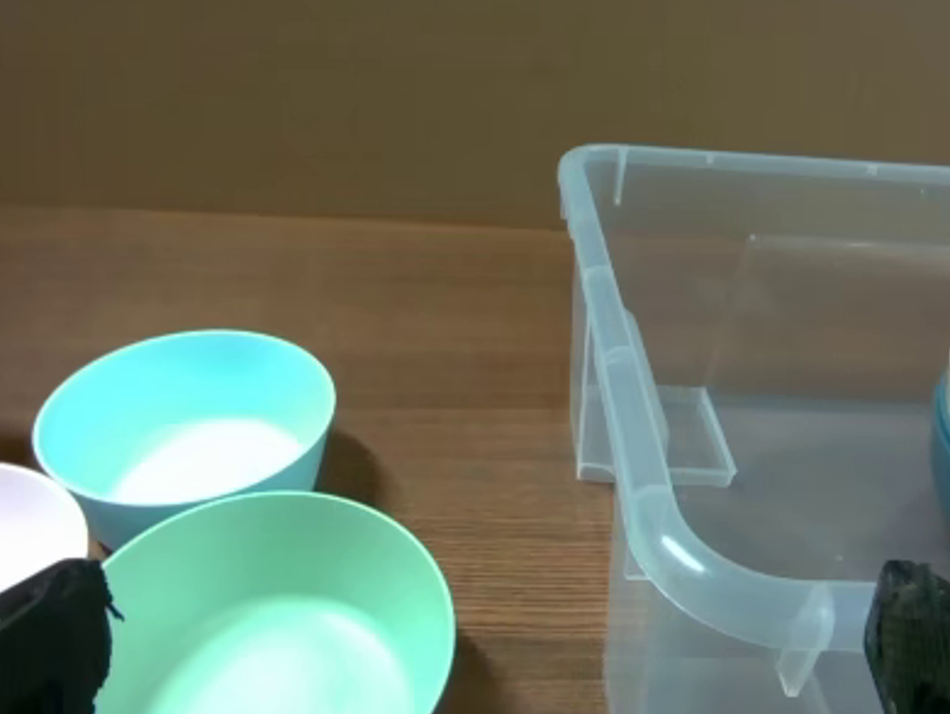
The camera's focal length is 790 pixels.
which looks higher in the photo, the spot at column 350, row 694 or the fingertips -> The fingertips are higher in the photo.
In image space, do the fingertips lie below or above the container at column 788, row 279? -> The fingertips appear below the container at column 788, row 279 in the image.
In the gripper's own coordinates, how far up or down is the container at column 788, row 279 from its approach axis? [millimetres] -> Shift 84 millimetres down.
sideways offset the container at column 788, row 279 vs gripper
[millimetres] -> Estimate: 147 millimetres right.
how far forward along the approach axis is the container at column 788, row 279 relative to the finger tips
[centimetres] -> It's 29.3 centimetres.
